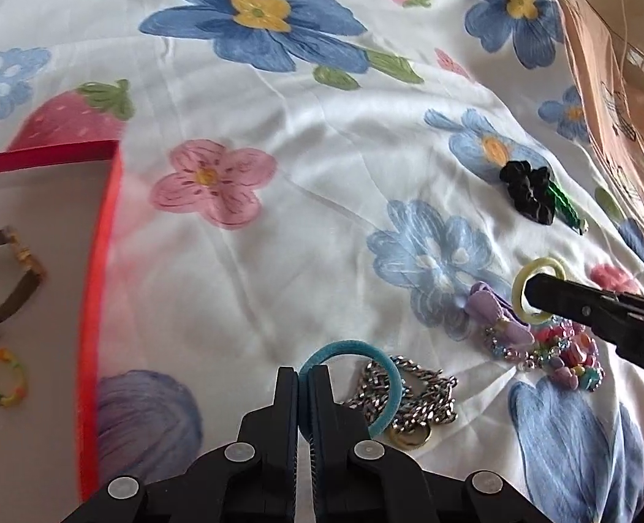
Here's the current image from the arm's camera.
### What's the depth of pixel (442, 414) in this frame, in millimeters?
approximately 189 millimeters

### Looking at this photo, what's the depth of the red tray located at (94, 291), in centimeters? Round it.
approximately 16 centimeters

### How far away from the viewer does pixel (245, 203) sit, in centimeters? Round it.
approximately 25 centimeters

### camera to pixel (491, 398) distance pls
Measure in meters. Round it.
approximately 0.20 meters

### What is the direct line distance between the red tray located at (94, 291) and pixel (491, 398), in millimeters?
approximately 227 millimeters

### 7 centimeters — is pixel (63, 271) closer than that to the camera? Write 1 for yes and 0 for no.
0

